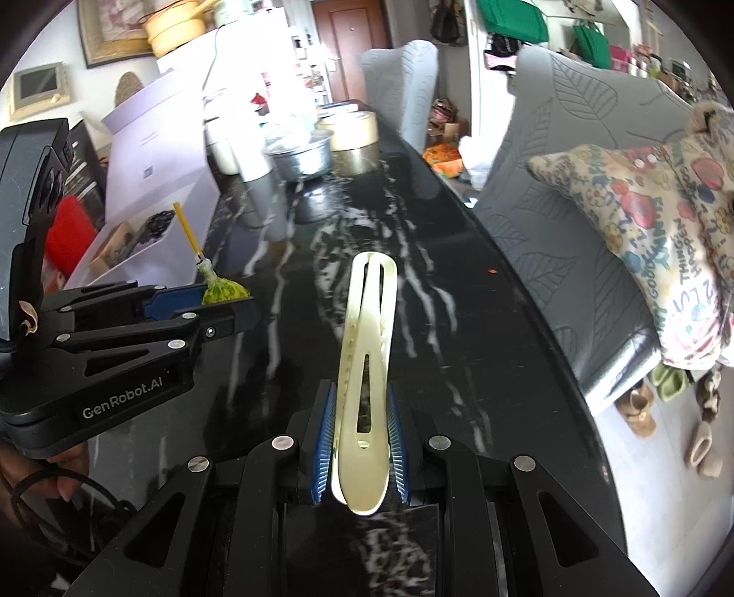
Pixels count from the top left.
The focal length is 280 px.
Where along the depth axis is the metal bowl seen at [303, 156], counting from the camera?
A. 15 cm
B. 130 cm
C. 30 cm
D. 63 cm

C. 30 cm

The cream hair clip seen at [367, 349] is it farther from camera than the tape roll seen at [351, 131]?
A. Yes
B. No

B. No

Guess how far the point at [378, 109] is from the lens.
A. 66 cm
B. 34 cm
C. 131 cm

A. 66 cm

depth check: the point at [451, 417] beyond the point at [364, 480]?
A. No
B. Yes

B. Yes

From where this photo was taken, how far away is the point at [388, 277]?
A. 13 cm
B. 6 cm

A. 13 cm

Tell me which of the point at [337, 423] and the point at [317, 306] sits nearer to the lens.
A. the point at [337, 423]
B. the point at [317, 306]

A. the point at [337, 423]

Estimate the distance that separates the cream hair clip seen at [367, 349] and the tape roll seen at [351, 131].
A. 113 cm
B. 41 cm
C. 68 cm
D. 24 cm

B. 41 cm

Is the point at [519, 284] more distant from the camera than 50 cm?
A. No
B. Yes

A. No

